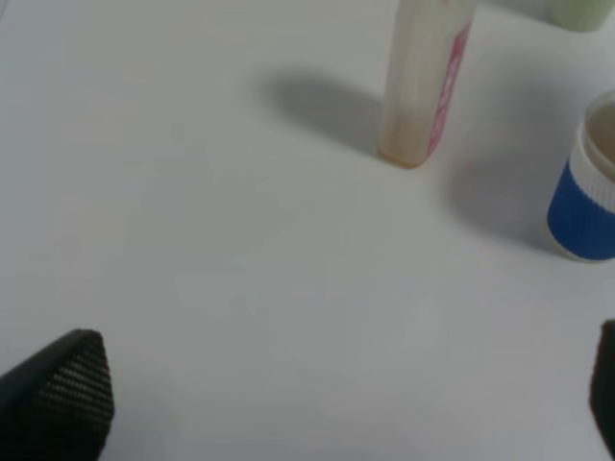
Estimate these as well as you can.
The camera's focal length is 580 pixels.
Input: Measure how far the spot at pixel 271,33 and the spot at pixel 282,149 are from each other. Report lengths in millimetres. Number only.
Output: 135
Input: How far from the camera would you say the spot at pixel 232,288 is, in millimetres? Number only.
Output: 322
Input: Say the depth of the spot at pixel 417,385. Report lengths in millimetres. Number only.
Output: 287
